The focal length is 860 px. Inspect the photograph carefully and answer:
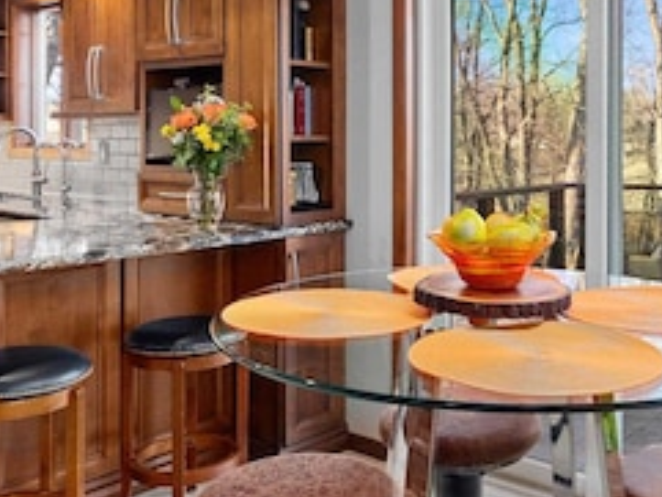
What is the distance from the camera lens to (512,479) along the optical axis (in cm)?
330

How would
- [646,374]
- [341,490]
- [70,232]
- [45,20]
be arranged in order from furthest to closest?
1. [45,20]
2. [70,232]
3. [341,490]
4. [646,374]

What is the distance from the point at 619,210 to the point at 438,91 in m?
0.95

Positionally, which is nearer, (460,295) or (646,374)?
(646,374)

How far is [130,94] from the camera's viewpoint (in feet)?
13.8

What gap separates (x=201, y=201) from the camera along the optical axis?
3.55 metres

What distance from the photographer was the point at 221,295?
11.9 ft

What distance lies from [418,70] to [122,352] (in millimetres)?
1559

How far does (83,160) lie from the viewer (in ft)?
16.4

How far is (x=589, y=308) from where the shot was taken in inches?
75.9

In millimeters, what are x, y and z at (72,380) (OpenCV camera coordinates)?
(-705, 356, 2594)

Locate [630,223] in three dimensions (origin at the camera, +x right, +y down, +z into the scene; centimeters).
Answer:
(111, -9, 308)

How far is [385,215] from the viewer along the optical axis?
11.8 feet

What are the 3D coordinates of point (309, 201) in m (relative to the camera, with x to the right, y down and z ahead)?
(-0.08, -0.21, 3.72)

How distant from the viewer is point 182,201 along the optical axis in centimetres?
407

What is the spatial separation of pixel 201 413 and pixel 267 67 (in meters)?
1.39

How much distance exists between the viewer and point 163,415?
347 centimetres

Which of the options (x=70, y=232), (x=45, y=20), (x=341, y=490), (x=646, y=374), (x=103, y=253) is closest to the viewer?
(x=646, y=374)

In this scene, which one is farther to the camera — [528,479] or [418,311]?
[528,479]

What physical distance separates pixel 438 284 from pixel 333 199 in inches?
68.6

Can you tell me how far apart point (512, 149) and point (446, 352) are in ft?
6.38

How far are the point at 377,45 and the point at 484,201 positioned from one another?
31.4 inches
